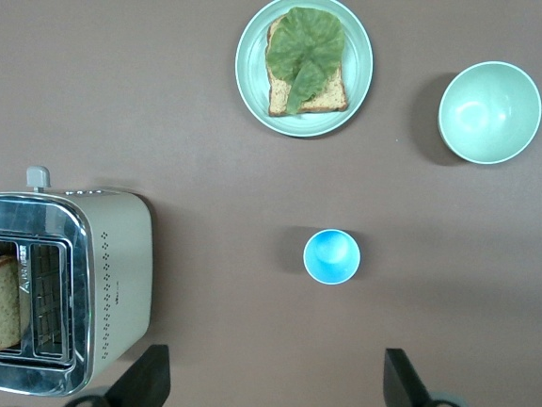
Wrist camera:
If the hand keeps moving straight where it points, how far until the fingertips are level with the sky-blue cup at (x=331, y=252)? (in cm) 41.0 centimetres.
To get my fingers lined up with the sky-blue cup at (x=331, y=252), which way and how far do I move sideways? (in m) 0.059 metres to the right.
